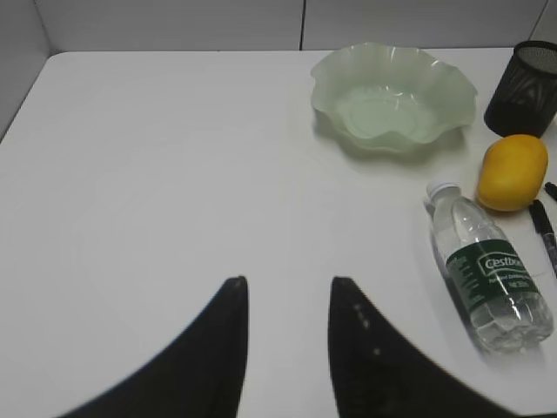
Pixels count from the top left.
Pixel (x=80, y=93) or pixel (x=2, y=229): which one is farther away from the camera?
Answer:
Pixel (x=80, y=93)
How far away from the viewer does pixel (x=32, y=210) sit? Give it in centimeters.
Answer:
Approx. 45.7 centimetres
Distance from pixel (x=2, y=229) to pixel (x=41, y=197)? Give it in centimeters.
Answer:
Approx. 5.0 centimetres
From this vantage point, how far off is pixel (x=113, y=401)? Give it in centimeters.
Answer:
Approx. 6.4 centimetres
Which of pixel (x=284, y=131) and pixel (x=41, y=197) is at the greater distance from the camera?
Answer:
Pixel (x=284, y=131)
